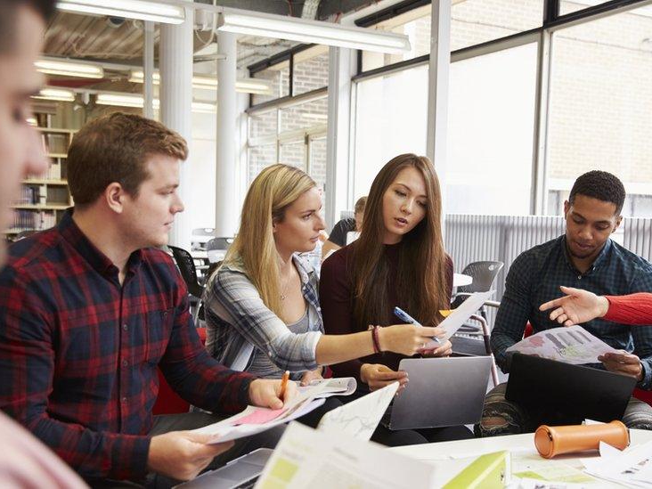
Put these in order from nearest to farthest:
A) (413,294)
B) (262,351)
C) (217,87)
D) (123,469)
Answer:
(123,469) → (262,351) → (413,294) → (217,87)

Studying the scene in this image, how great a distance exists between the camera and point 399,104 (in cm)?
824

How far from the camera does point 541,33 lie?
5.99 metres

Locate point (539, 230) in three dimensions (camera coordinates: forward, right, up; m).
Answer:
(5.70, 1.83, 0.12)

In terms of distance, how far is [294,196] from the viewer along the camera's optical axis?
2231 millimetres

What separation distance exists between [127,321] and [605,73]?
5.06 meters

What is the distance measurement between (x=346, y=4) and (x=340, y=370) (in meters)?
6.58

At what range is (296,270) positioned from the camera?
2.42m

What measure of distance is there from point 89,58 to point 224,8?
7414mm

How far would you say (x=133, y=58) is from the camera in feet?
39.1

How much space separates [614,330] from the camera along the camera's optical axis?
2484 mm

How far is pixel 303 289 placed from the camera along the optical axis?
239 centimetres

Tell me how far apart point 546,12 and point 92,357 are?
18.2ft

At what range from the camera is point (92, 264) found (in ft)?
5.33

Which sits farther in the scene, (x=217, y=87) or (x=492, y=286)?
(x=217, y=87)

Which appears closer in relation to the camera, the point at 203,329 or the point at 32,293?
the point at 32,293

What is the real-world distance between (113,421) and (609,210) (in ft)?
5.97

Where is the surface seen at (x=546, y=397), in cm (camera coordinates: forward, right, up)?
(203, 68, -47)

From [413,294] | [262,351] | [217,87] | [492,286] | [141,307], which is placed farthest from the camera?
[217,87]

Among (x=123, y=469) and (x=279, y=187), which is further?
(x=279, y=187)

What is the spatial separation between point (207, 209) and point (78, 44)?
368cm

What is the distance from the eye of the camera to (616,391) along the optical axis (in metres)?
1.86

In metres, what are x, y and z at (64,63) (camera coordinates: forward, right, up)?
(8.72, -3.31, 2.29)
